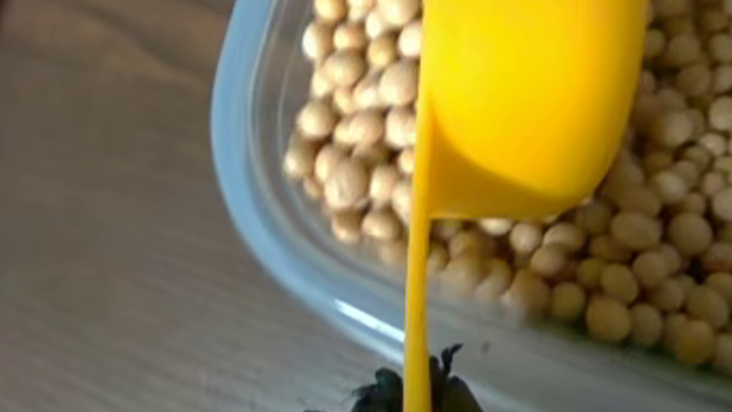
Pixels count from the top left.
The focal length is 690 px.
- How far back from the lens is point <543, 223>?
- The depth is 0.124 m.
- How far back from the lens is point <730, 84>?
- The depth is 0.122 m.
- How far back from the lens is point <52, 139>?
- The depth is 0.230 m.
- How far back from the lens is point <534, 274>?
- The depth is 0.122 m.
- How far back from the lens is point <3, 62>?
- The depth is 0.241 m.
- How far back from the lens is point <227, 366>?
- The depth is 0.199 m.
